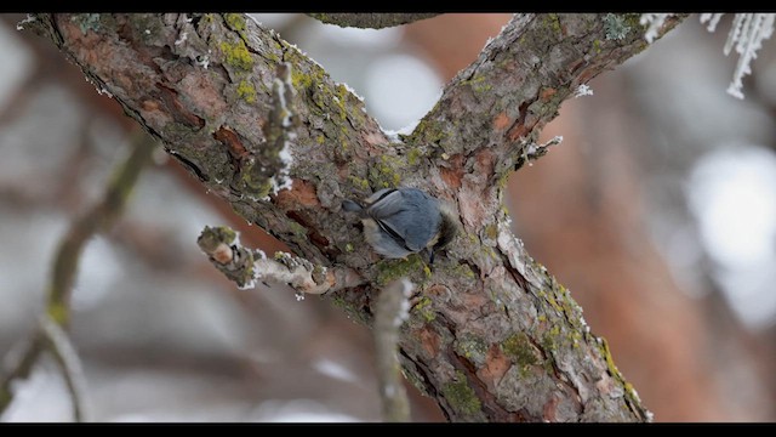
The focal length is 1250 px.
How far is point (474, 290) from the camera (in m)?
1.088
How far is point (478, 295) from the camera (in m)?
1.089
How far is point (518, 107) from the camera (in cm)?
109.5
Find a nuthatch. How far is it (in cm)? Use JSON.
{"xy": [404, 222], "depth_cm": 102.8}
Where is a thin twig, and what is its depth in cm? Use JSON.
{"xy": [388, 348], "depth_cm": 80.7}
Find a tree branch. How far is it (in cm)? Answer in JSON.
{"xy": [342, 155], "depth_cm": 106.5}
